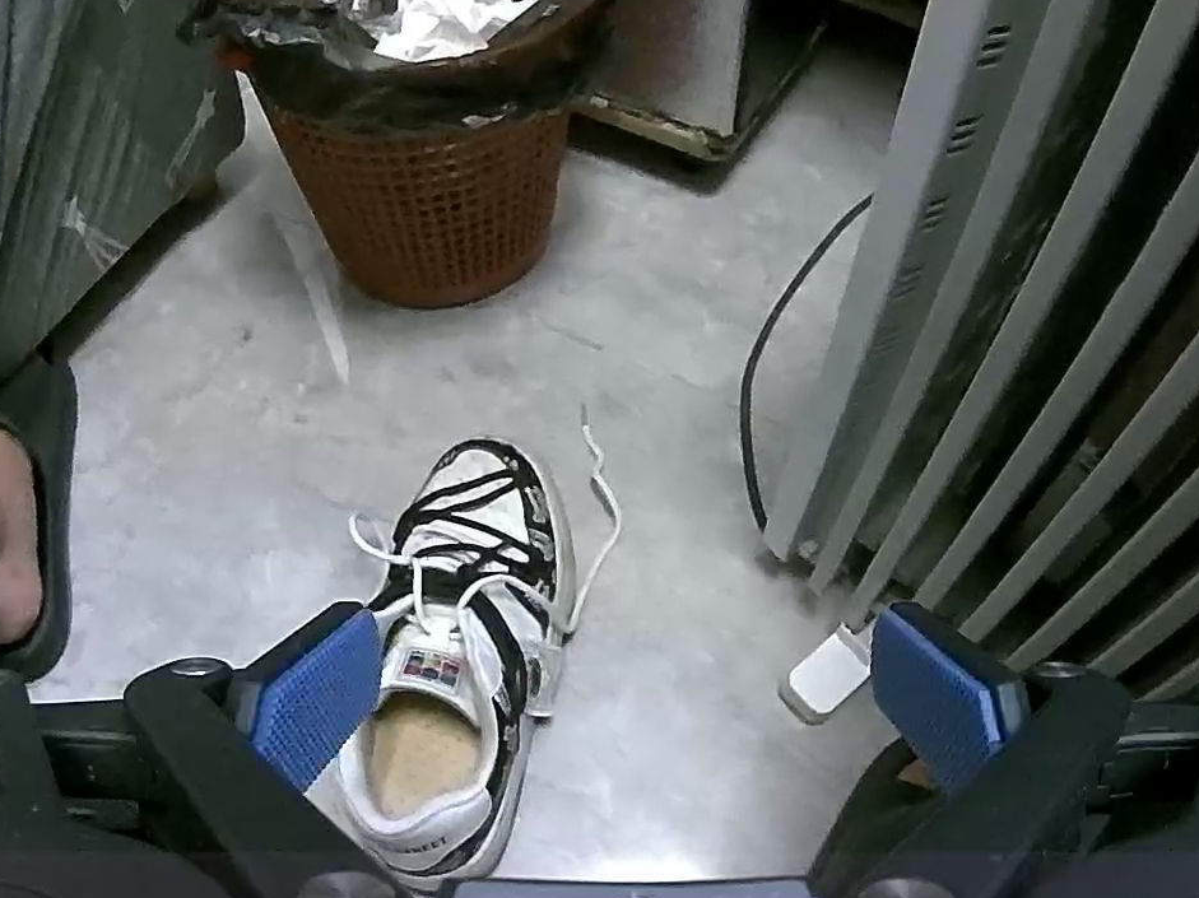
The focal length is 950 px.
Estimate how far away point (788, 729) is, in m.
0.563
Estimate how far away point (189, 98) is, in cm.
67.6
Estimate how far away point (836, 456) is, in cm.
48.1
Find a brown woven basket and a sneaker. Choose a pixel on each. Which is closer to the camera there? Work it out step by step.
Brown woven basket: pixel (435, 218), depth ~ 64.8 cm
Sneaker: pixel (478, 603), depth ~ 51.3 cm
Depths: 51.3 < 64.8
Closer: sneaker
